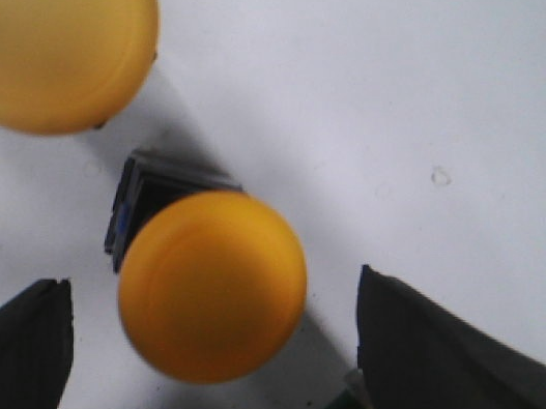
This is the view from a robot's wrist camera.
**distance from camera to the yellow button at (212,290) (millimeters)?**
around 98 millimeters

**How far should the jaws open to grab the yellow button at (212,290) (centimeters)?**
around 3.8 centimeters

